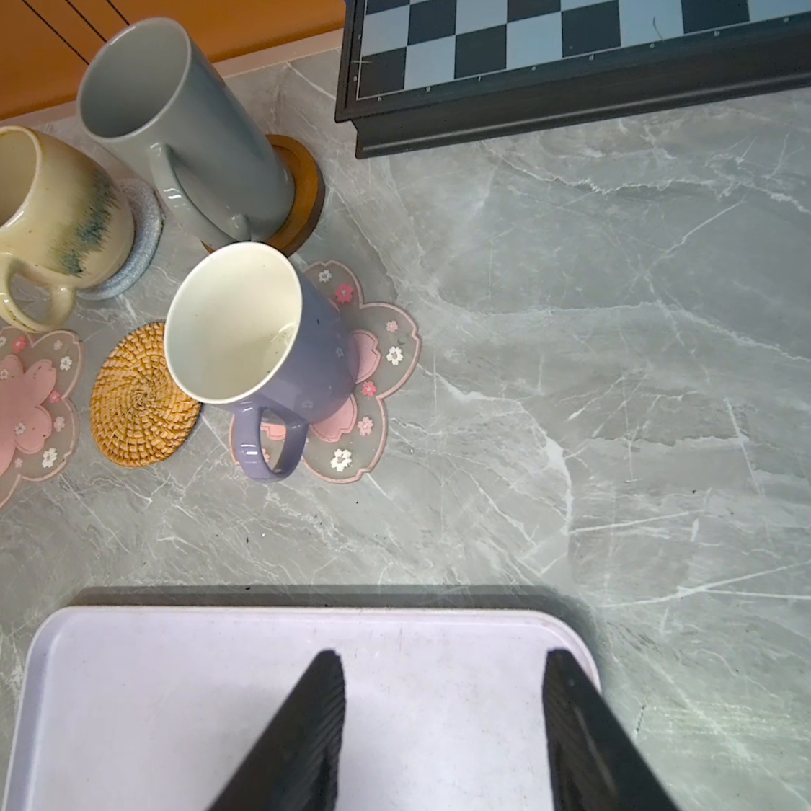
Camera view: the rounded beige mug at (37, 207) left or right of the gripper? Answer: Left.
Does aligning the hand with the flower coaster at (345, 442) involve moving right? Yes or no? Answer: No.
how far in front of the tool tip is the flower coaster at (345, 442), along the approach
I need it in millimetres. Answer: 217 mm.
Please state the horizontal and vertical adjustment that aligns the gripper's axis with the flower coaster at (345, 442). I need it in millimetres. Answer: Left: 68 mm, down: 81 mm.
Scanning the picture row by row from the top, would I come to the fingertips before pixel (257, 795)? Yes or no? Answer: Yes.
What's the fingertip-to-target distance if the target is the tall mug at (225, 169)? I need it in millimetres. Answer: 320 mm.
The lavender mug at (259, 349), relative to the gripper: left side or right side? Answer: Left.
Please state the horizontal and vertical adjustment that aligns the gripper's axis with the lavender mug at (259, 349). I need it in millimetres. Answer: Left: 130 mm, down: 32 mm.
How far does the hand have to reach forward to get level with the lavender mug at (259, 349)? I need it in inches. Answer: 9.9 in.
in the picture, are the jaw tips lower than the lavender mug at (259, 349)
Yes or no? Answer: Yes.
